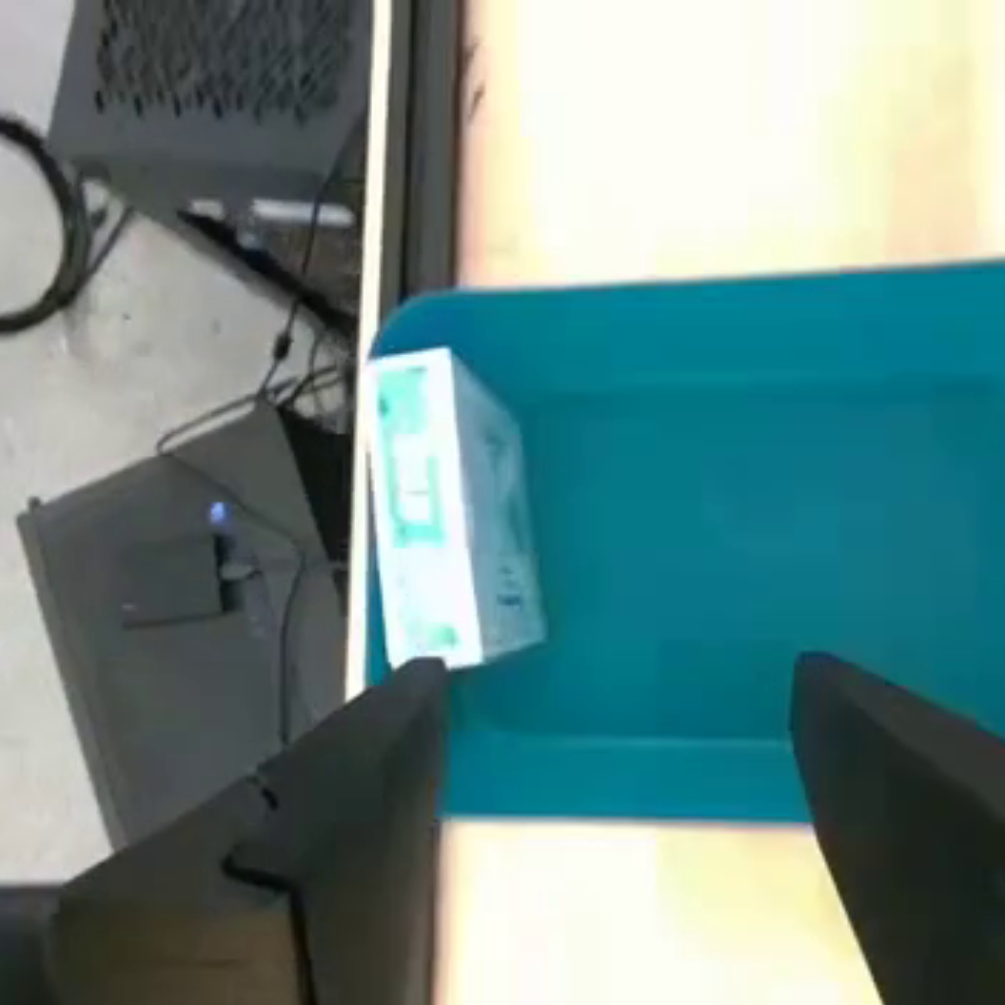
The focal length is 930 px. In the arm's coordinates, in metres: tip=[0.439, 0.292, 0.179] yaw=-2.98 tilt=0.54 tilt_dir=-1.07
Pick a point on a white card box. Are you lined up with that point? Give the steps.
White card box: at (449, 515)
Going straight down, the gripper lands at: (674, 675)
Gap right in the picture: about -0.041 m
Gap up in the picture: about 0.034 m
Picture right, in the arm's axes = (cos(yaw), sin(yaw)) = (cos(-2.98), sin(-2.98)) = (-0.987, -0.161)
Picture up, in the arm's axes = (-sin(yaw), cos(yaw)) = (0.161, -0.987)
Move = gap right * picture right + gap up * picture up = -0.041 * (-0.987, -0.161) + 0.034 * (0.161, -0.987) = (0.046, -0.027) m
New position = tip + move = (0.439, 0.292) + (0.046, -0.027) = (0.485, 0.265) m
Distance to move = sqrt(0.046^2 + (-0.027)^2) = 0.053 m
Lined up (within 0.02 m)? 0.053 >= 0.02, so no
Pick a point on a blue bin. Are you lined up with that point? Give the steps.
Blue bin: at (835, 515)
Going straight down, the gripper lands at: (674, 675)
Gap right in the picture: about 0.048 m
Gap up in the picture: about 0.046 m
Picture right, in the arm's axes = (cos(yaw), sin(yaw)) = (cos(-2.98), sin(-2.98)) = (-0.987, -0.161)
Picture up, in the arm's axes = (-sin(yaw), cos(yaw)) = (0.161, -0.987)
Move = gap right * picture right + gap up * picture up = 0.048 * (-0.987, -0.161) + 0.046 * (0.161, -0.987) = (-0.040, -0.053) m
New position = tip + move = (0.439, 0.292) + (-0.040, -0.053) = (0.399, 0.239) m
Distance to move = sqrt((-0.040)^2 + (-0.053)^2) = 0.066 m
Lined up (within 0.02 m)? 0.066 >= 0.02, so no
